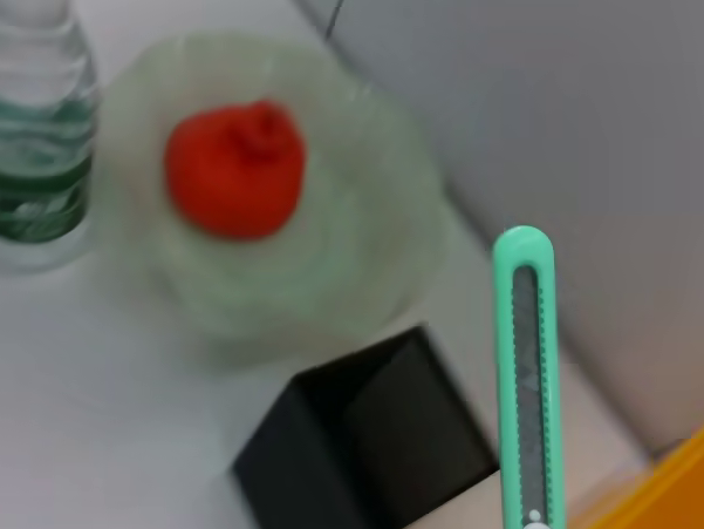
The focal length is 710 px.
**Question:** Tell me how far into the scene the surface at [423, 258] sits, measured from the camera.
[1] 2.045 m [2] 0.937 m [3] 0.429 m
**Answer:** [3]

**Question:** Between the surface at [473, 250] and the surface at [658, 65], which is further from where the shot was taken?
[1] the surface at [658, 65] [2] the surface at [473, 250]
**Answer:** [2]

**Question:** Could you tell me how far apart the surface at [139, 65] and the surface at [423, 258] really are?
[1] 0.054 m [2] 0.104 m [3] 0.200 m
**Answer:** [3]

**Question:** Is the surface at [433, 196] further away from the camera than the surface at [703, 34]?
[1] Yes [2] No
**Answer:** [1]

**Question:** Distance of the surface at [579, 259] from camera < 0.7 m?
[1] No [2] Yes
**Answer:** [2]

